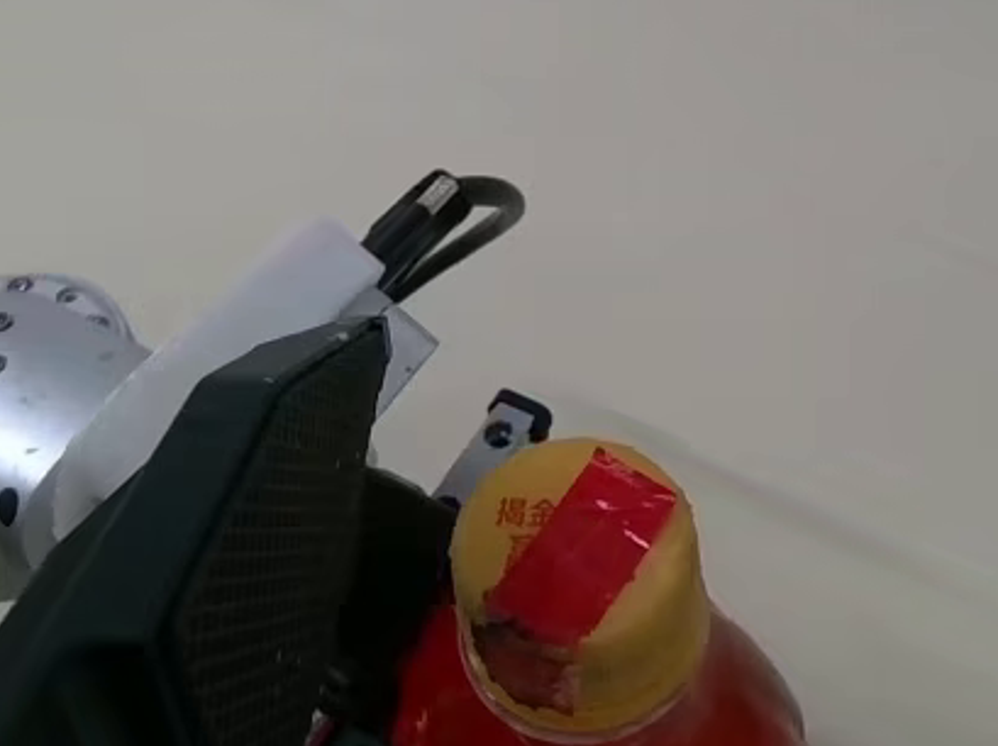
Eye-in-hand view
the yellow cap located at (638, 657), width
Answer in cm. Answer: about 2.7cm
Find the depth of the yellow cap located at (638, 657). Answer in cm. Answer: about 10.1cm
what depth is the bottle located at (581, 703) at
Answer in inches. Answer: about 4.1in
